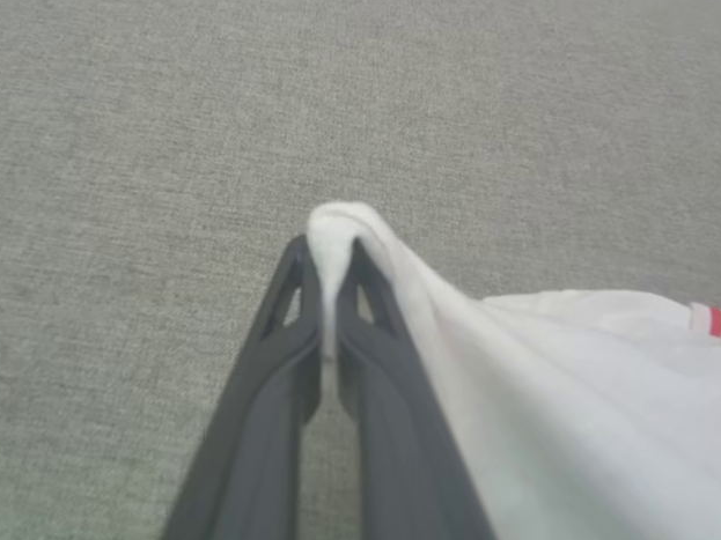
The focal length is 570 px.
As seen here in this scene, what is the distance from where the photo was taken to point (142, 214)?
16.7 cm

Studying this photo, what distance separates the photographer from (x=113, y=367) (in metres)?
0.14

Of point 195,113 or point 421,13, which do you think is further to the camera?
point 421,13

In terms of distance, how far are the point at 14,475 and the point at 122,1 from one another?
0.634 ft

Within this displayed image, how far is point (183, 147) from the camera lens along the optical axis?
7.26 inches

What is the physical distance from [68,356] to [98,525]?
0.04 metres

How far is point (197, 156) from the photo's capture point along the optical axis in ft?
0.60

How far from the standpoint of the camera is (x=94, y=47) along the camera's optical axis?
0.21 m

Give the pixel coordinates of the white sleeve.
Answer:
(596,436)

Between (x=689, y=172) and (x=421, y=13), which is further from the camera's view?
(x=421, y=13)

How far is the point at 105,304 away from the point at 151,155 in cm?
5.6

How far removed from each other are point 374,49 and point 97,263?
148 millimetres

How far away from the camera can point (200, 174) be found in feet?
0.59

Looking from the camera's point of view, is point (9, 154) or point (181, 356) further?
point (9, 154)

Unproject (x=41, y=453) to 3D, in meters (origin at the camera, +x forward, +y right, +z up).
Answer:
(0.129, -0.072, -0.041)

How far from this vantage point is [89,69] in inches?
7.85

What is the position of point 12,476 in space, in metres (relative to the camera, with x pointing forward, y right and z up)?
(0.126, -0.076, -0.046)

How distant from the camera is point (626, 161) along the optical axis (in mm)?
219
